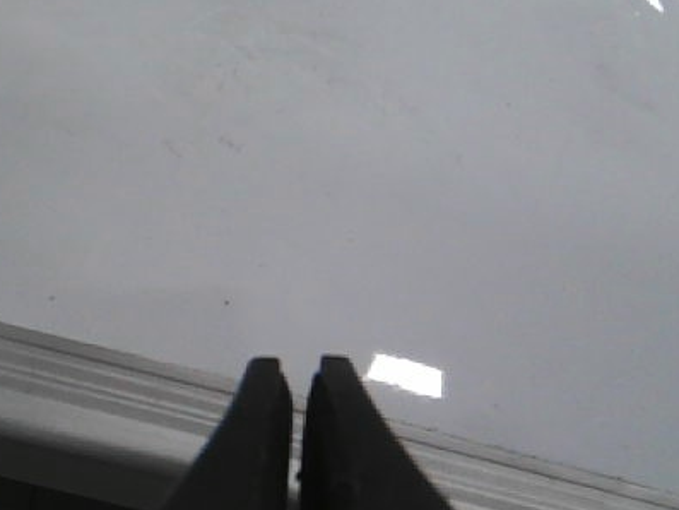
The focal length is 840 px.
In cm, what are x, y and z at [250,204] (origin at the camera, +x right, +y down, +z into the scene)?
(-1.9, -1.1, 17.8)

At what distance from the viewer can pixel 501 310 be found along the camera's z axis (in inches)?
7.26

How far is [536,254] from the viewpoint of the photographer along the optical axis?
18.8cm

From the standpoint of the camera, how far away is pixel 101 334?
0.549 feet

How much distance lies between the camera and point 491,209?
189 millimetres

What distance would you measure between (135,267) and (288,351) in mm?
35

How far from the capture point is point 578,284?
7.44 inches

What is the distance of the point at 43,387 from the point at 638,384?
0.123 meters

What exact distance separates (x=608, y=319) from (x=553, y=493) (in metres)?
0.039

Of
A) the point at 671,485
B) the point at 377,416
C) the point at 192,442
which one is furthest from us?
the point at 671,485

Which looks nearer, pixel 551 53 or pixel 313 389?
pixel 313 389

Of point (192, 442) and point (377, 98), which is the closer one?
point (192, 442)

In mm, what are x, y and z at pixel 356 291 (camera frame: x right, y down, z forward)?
(4, 8, 178)

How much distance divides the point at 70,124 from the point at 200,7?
0.038 m

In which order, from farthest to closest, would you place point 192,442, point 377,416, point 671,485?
point 671,485
point 192,442
point 377,416

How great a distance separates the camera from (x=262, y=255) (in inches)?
6.91

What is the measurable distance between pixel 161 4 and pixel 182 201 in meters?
0.044

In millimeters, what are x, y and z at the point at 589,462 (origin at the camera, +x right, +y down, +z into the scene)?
(52, 43, 183)

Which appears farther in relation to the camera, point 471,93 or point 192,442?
point 471,93

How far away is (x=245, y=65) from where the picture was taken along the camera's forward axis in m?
0.181

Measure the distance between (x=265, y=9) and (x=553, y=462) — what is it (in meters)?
0.115

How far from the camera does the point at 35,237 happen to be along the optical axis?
16.7 centimetres

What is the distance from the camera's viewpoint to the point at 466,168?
0.189 m
